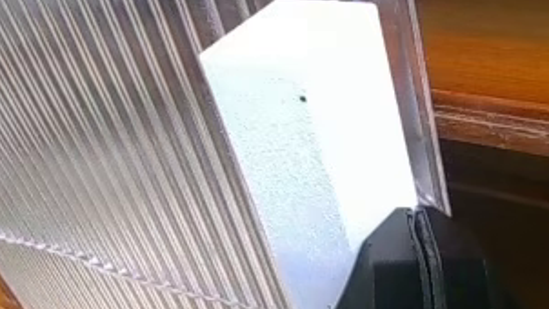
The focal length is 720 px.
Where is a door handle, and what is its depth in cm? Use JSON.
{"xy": [311, 128], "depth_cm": 9.4}
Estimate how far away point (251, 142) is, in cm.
10.3
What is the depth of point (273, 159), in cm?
10.2
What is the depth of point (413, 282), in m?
0.088
